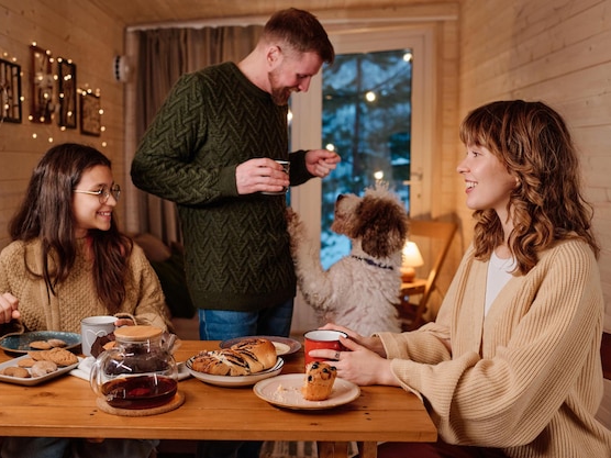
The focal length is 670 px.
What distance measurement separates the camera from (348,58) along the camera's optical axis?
17.3 feet

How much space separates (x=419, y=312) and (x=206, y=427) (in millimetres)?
3400

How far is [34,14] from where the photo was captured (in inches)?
144

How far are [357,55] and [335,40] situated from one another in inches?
8.3

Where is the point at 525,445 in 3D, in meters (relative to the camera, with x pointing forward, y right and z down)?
(1.52, 0.49, 0.49)

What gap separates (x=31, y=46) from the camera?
142 inches

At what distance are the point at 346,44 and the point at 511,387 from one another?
164 inches

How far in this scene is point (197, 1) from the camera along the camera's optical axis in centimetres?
474

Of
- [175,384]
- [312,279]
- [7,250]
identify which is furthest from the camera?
[312,279]

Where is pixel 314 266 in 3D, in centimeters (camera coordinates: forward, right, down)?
(276, 4, 15)

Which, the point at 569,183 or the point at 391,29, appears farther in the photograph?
the point at 391,29

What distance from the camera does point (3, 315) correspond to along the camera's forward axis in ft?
5.73

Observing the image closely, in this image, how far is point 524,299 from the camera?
1.50 meters

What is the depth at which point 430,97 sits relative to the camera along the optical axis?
5127mm

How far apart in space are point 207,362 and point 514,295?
701 mm

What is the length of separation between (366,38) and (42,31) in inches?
95.3

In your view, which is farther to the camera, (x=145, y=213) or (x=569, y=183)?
(x=145, y=213)

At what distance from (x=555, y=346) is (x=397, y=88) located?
4073 mm

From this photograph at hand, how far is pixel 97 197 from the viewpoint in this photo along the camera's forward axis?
2117 mm

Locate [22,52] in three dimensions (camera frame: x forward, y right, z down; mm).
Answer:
(3496, -1477, -923)

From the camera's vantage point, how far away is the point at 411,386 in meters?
1.43

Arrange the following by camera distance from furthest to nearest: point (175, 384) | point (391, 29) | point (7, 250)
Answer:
point (391, 29), point (7, 250), point (175, 384)
